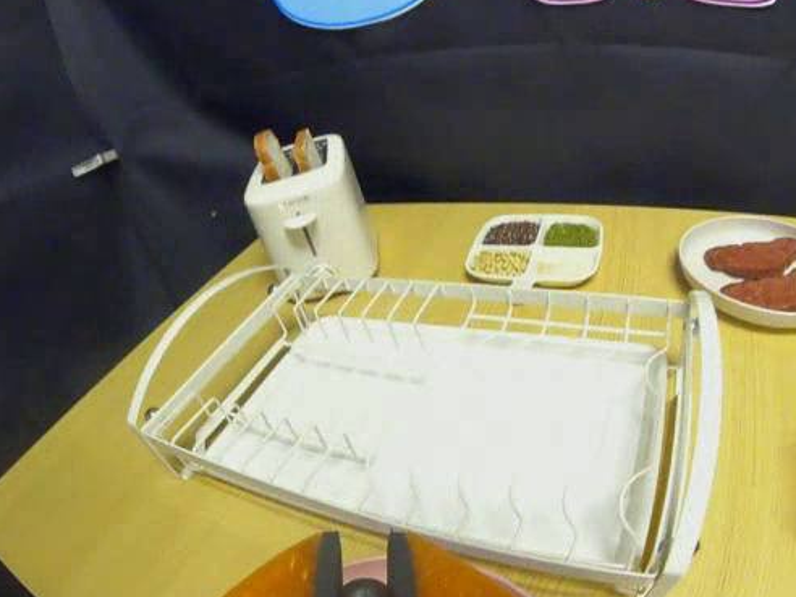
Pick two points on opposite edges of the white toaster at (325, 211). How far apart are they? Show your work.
Actual span ≈ 12.4 cm
Edge pixels: (260, 236), (363, 198)
Apparent span = √((363 − 260)² + (236 − 198)²) = 110 px
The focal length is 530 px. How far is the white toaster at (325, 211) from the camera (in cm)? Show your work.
Distance from the camera = focal length × actual span / apparent span = 530 × 12.4 / 110 = 59.7 cm
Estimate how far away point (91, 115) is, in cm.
86.6
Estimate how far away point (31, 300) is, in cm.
81.1
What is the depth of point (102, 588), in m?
0.346
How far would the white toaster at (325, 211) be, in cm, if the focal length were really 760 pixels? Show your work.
Distance from the camera = focal length × actual span / apparent span = 760 × 12.4 / 110 = 85.7 cm
